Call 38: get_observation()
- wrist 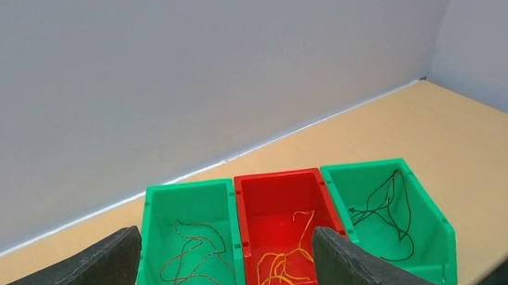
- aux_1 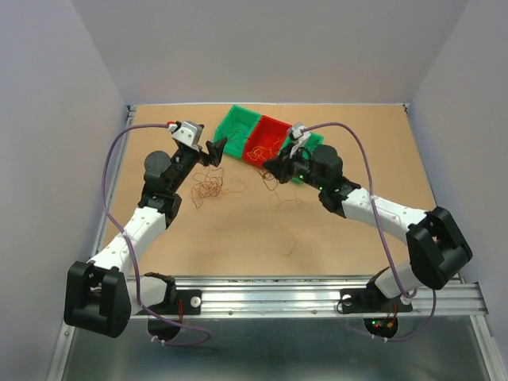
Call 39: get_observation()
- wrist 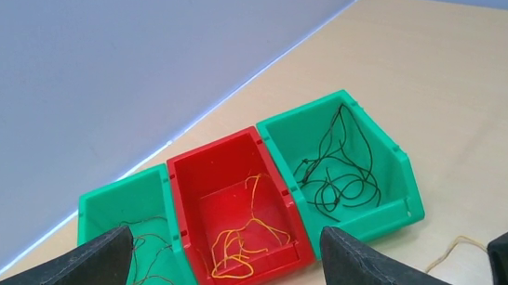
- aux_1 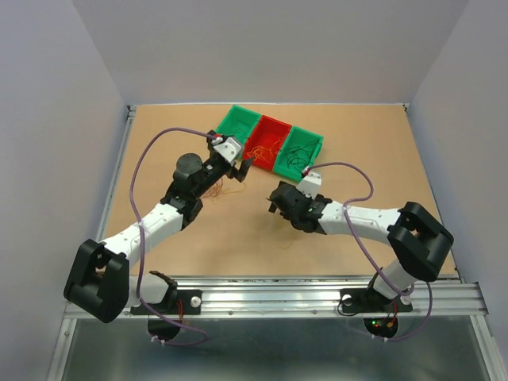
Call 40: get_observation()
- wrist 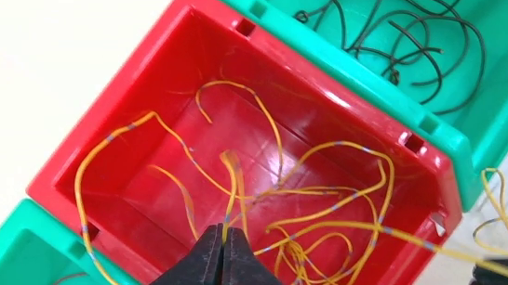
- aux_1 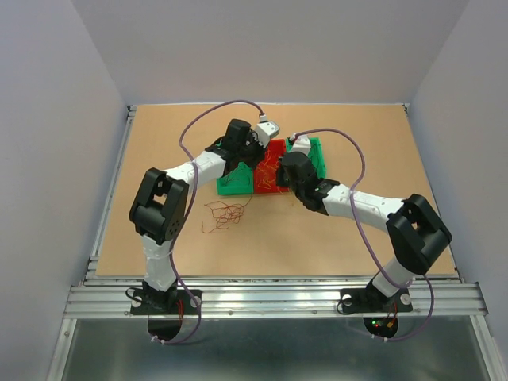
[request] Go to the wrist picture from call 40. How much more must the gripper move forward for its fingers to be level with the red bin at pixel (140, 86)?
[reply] Ignoring sideways offset, the red bin at pixel (140, 86) is ahead of the fingertips along the gripper's pointing direction by 60 millimetres.
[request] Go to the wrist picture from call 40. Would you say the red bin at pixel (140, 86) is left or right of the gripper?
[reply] Relative to the end effector, the red bin at pixel (140, 86) falls on the left.
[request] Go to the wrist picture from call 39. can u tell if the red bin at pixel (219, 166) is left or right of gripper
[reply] The lateral correction needed for the red bin at pixel (219, 166) is to the left.
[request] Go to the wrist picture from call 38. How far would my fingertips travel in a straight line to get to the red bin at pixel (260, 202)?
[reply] The separation between the fingertips and the red bin at pixel (260, 202) measures 380 millimetres.
